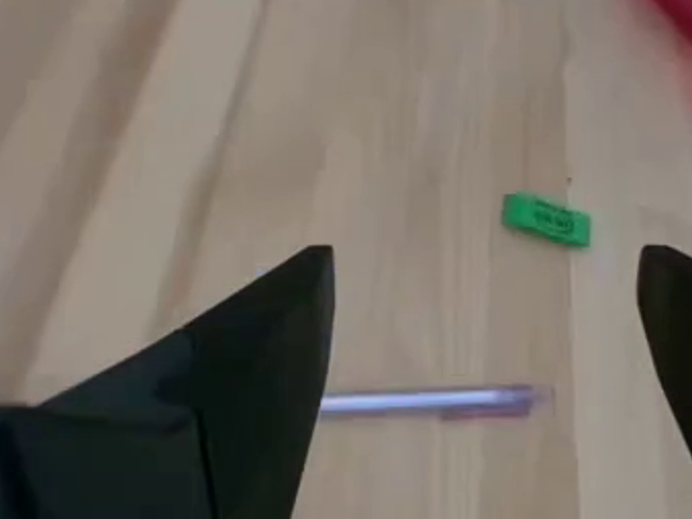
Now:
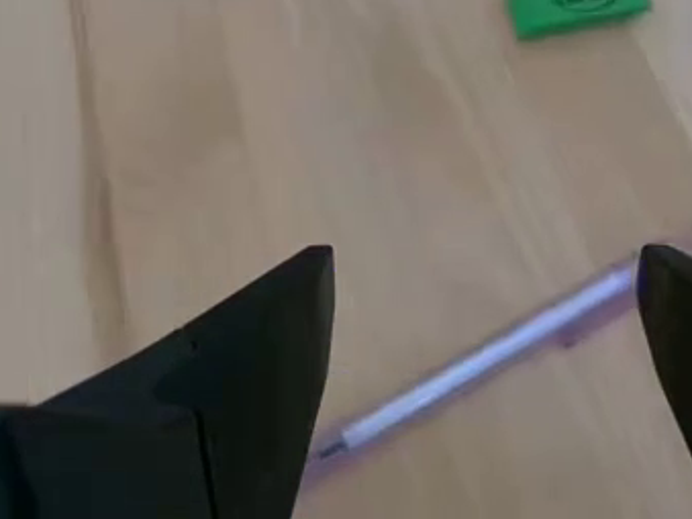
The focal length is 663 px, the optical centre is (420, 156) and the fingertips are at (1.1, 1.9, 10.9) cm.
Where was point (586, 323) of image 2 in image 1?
[462, 412]
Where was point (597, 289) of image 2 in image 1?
[478, 394]
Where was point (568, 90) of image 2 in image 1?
[516, 270]
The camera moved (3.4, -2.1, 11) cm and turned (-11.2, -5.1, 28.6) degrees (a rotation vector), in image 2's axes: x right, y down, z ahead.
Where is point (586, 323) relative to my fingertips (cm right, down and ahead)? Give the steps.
Same point in image 1: (462, 412)
Lens distortion: small
With the camera's turn undone = (462, 412) rotated by (11.2, 5.1, -28.6) degrees = (599, 217)
Parallax in y = 217 - 323 = -106 px
Pixels from centre = 217 - 156 = 61 px
Depth = (focal length · move down - pixels from centre · move ahead) / parallax = (663 · (-2.1) - 61 · 11) / (-106) = (-1392.3 - 671) / (-106) = -2063.3 / (-106) = 19.5 cm
Right of the camera = (x - centre x) · depth / focal length = (586 - 420) · 19.5 / 663 = 4.9 cm
Down from the camera = (y - centre y) · depth / focal length = (323 - 156) · 19.5 / 663 = 4.9 cm
Offset = (right, down, depth) - fingertips = (4.9, 4.9, 19.5) - (1.1, 1.9, 10.9) = (3.8, 3.0, 8.6) cm
If I closed now, would that point be between the fingertips? no
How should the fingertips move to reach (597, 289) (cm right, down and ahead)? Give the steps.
Same point in image 1: (478, 394)
Lens distortion: small
With the camera's turn undone = (478, 394) rotated by (11.2, 5.1, -28.6) degrees = (606, 195)
Parallax in y = 195 - 289 = -94 px
Pixels from centre = 195 - 156 = 39 px
Depth = (focal length · move down - pixels from centre · move ahead) / parallax = (663 · (-2.1) - 39 · 11) / (-94) = (-1392.3 - 429) / (-94) = -1821.3 / (-94) = 19.4 cm
Right of the camera = (x - centre x) · depth / focal length = (597 - 420) · 19.4 / 663 = 5.2 cm
Down from the camera = (y - centre y) · depth / focal length = (289 - 156) · 19.4 / 663 = 3.9 cm
Offset = (right, down, depth) - fingertips = (5.2, 3.9, 19.4) - (1.1, 1.9, 10.9) = (4.1, 2.0, 8.5) cm
If I closed now, would that point be between the fingertips? no
